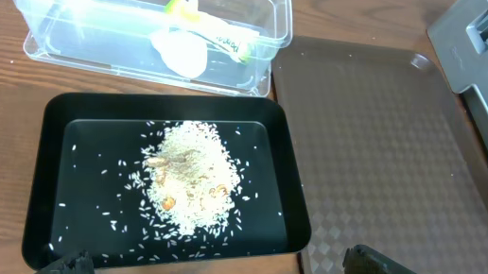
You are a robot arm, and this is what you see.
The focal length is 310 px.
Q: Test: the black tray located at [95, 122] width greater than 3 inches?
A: Yes
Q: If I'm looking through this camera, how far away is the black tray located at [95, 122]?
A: Around 14.5 inches
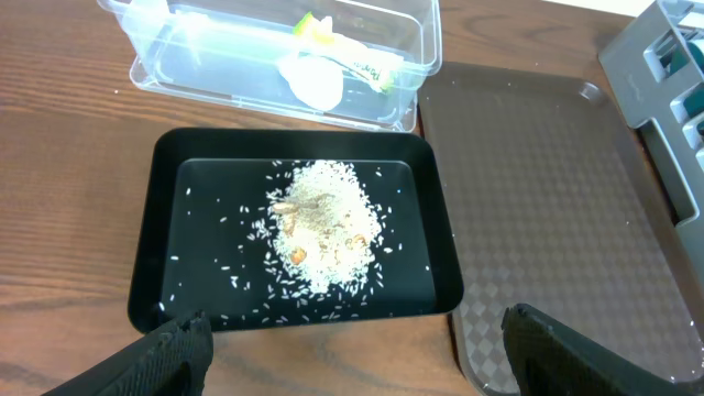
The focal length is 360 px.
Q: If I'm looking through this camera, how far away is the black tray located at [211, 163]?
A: Around 14.4 inches
